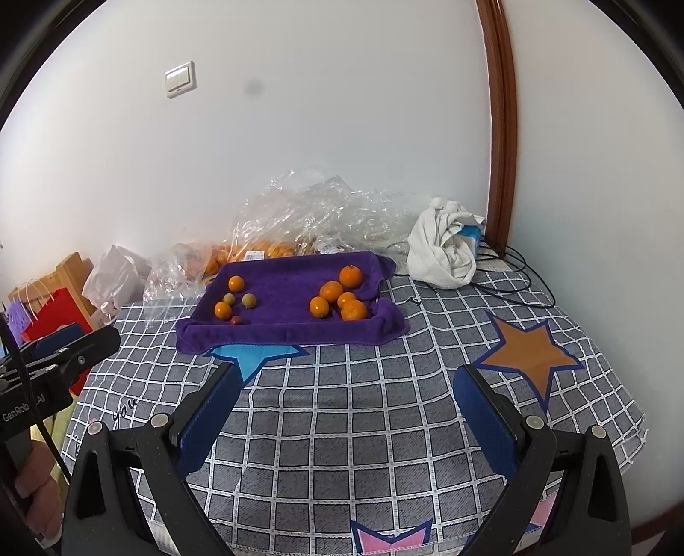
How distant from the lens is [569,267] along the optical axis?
40.3 cm

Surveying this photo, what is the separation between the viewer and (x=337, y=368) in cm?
35.1

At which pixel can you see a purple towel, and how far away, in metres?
[281, 331], 0.380 metres

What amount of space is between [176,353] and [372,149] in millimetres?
605

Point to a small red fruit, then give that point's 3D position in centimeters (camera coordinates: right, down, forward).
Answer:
(237, 320), at (-18.5, 4.9, 41.7)

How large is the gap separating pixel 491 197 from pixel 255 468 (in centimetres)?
78.9

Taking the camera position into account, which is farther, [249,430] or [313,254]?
[313,254]

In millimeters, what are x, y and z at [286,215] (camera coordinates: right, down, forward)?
(-146, -184, 607)

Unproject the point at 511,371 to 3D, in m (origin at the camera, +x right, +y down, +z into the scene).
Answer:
(0.226, 0.110, 0.300)

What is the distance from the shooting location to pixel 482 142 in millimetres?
551

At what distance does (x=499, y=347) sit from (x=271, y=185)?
56.2 centimetres

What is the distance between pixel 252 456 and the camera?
24.8 cm

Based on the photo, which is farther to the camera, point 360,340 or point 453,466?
point 360,340

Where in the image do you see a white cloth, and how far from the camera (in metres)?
[442,251], 0.444 metres

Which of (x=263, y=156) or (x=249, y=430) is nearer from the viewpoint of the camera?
(x=249, y=430)

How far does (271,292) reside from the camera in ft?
1.644

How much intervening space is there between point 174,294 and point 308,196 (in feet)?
1.277

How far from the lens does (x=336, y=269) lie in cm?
54.2

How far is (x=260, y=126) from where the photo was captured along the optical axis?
516mm

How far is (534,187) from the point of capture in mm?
477
